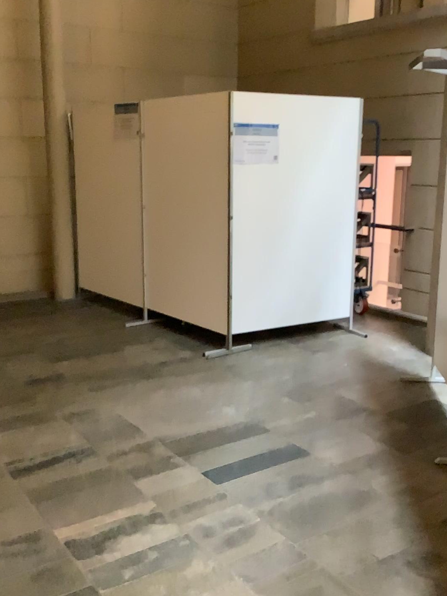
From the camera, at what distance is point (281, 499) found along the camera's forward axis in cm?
298

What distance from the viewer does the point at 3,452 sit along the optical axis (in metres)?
3.38

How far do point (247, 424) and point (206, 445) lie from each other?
363 mm

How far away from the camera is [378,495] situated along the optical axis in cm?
301

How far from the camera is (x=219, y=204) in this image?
16.2ft

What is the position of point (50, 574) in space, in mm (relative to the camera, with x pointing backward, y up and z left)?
(-2448, -1005, 630)

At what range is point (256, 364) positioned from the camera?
15.8 ft

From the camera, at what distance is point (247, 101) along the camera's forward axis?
4.93 m

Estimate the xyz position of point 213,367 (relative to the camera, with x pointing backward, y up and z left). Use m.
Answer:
(-4.71, -0.49, 0.07)

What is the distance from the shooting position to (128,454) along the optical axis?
3381mm

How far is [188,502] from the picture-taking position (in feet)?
9.68

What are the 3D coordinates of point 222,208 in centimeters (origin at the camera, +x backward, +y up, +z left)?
(-491, 66, 1)

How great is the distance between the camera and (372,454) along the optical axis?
341 cm
